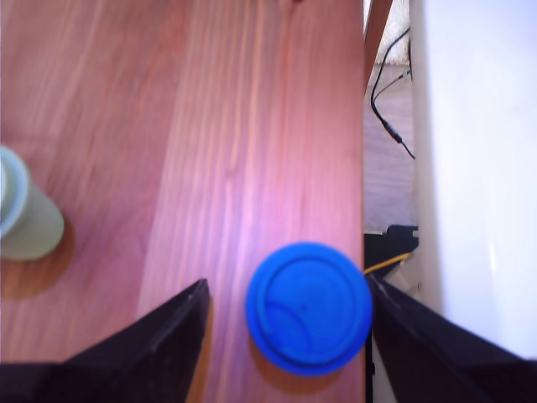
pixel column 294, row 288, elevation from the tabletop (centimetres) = 4
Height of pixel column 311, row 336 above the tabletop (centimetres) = 4
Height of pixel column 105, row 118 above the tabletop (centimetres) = 0
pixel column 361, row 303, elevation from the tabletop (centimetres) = 4
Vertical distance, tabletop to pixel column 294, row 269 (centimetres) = 4
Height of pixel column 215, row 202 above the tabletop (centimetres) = 0
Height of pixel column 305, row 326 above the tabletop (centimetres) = 4
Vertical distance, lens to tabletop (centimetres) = 15
